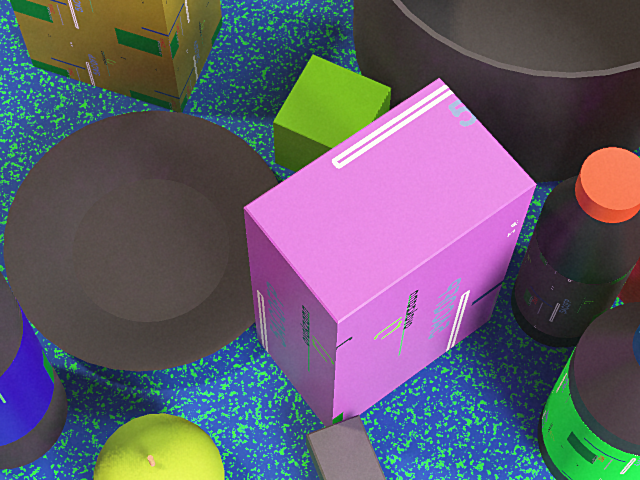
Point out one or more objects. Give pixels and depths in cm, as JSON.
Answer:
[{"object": "plate", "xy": [137, 240], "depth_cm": 70.8}, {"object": "bottle", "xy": [580, 250], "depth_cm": 59.1}]

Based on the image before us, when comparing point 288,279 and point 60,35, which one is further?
point 60,35

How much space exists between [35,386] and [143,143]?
0.563 ft

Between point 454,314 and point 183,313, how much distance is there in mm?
147

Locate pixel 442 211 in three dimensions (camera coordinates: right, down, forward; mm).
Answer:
(50, -12, 545)

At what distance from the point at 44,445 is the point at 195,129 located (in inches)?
7.35

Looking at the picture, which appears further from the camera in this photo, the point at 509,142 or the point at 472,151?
the point at 509,142

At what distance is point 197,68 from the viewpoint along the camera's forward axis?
746mm

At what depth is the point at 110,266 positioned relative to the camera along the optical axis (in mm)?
702

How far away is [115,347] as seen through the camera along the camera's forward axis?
26.43 inches

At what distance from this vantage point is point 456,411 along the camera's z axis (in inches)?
26.55

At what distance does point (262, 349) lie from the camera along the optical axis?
68.7 centimetres

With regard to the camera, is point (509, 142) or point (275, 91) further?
point (275, 91)

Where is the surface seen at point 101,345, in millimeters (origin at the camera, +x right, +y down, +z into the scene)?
(-111, 53, 671)

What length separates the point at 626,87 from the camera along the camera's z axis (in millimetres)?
642

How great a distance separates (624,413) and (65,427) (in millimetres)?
281

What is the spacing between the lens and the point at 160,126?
0.721 m

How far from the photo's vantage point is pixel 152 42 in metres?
0.684
